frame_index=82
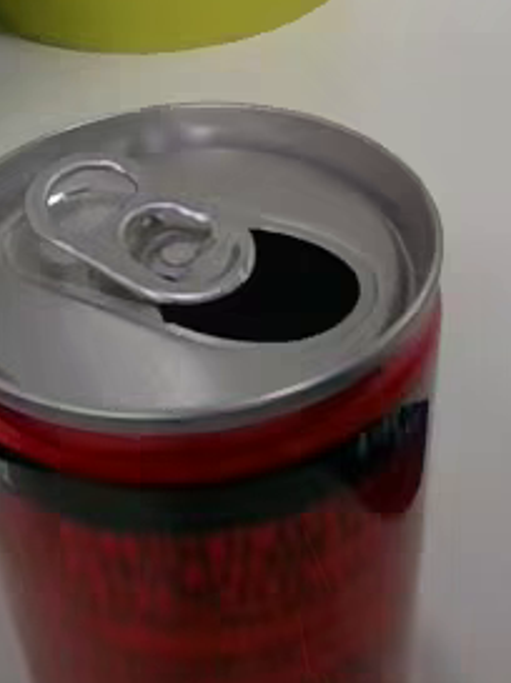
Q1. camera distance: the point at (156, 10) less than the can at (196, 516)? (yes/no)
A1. No

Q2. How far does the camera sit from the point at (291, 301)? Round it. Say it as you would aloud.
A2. Nine centimetres

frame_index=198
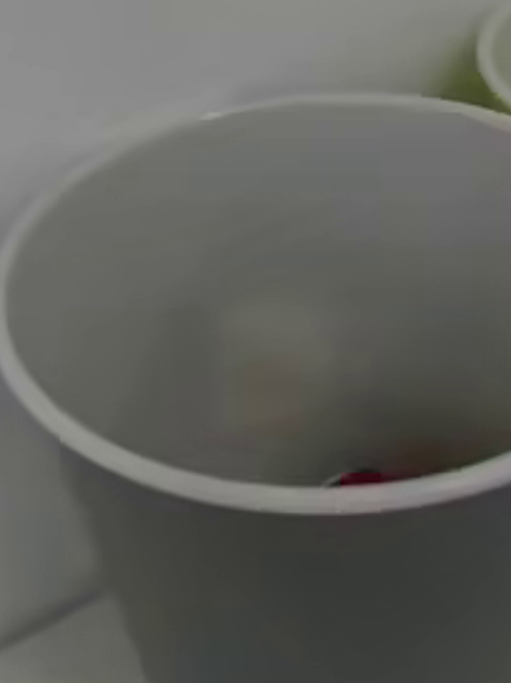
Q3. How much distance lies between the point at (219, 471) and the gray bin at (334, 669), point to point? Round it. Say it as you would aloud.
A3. Sixteen centimetres

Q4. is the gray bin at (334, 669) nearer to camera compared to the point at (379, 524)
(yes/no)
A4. No

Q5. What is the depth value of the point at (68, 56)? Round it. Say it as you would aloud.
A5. Thirty-four centimetres

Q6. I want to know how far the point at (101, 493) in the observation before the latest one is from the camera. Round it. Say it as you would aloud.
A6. Nine centimetres

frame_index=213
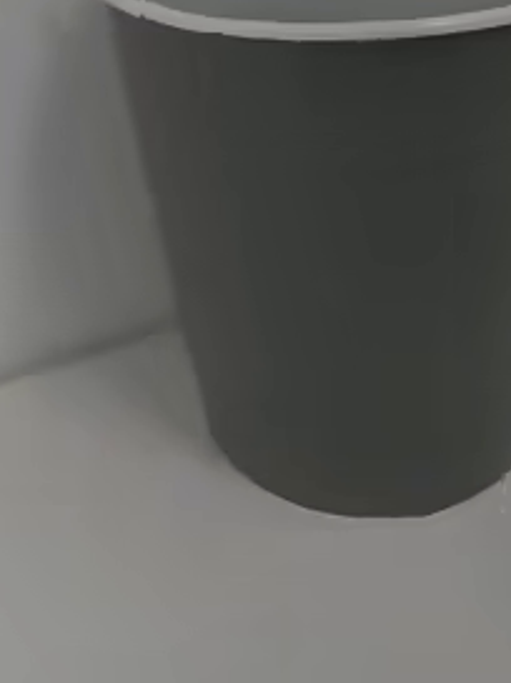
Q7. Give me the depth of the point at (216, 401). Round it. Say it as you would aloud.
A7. Forty-four centimetres

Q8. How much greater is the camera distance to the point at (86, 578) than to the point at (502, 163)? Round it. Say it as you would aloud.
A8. Nine centimetres

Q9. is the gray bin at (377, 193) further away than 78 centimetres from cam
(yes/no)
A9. No

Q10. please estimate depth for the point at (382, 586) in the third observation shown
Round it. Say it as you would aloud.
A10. Forty centimetres

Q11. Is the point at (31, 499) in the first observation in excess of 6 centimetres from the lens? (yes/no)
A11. Yes

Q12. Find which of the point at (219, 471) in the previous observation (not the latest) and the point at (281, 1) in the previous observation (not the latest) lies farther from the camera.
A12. The point at (219, 471) in the previous observation (not the latest)

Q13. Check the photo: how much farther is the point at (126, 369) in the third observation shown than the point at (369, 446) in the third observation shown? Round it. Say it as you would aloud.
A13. Twelve centimetres

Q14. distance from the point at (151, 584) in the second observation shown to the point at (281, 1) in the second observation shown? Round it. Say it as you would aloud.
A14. Twenty-two centimetres

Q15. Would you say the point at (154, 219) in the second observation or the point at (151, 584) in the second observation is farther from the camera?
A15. The point at (154, 219) in the second observation

